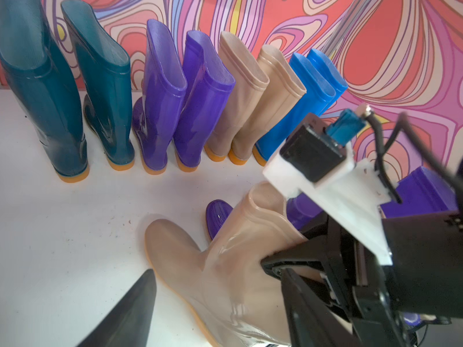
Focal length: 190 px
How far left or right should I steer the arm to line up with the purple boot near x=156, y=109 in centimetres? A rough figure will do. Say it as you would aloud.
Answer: Ten centimetres to the left
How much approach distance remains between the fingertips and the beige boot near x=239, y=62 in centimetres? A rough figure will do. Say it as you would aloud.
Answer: Thirty-six centimetres
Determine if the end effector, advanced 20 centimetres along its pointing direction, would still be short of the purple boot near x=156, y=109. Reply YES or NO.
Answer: YES
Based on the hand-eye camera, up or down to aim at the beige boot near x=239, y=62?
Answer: Up
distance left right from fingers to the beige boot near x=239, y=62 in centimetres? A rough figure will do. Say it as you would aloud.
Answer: Four centimetres to the right
